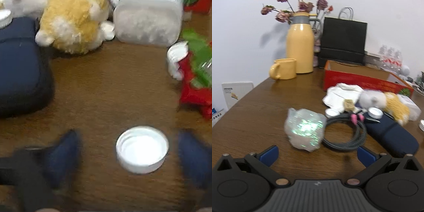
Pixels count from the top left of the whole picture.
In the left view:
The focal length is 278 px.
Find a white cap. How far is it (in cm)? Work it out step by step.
Pixel: (142, 150)
Edge pixels: (116, 150), (168, 150)
Apparent size = 168 - 116 = 52 px
True size ≈ 3.1 cm
Distance = focal length * true size / apparent size = 278 * 3.1 / 52 = 16.6 cm
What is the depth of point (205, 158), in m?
0.091
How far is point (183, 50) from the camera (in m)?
0.238
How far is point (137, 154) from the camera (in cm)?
15.7
